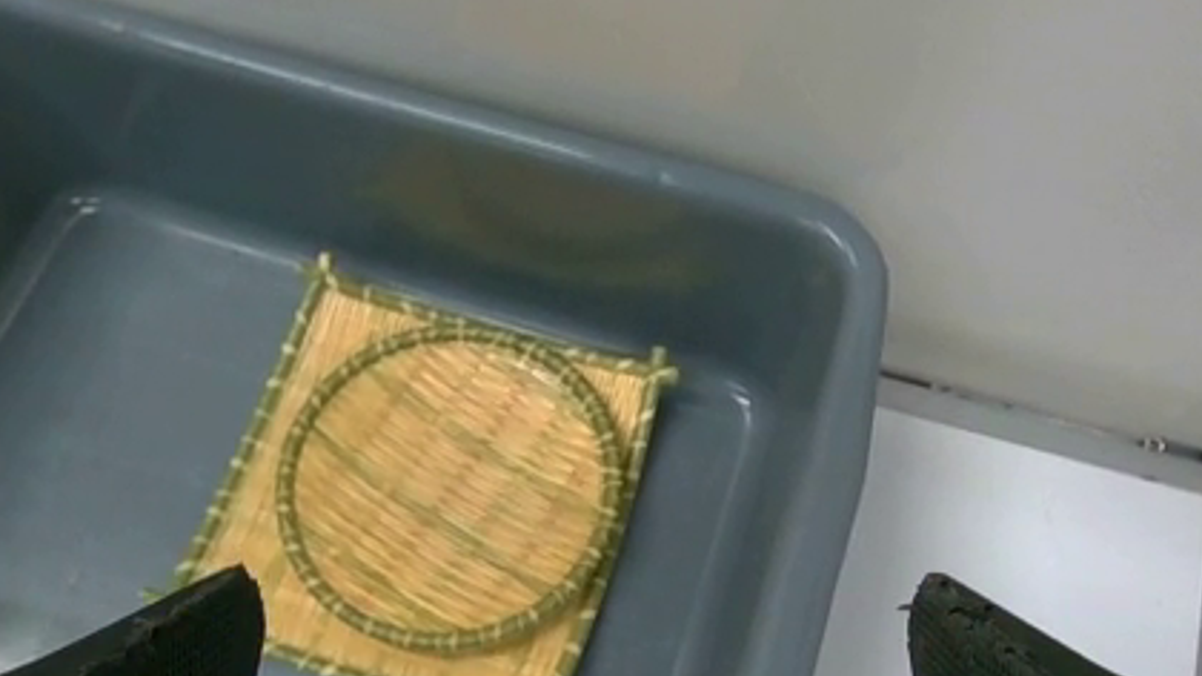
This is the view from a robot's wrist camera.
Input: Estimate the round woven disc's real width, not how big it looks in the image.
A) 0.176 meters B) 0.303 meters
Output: A
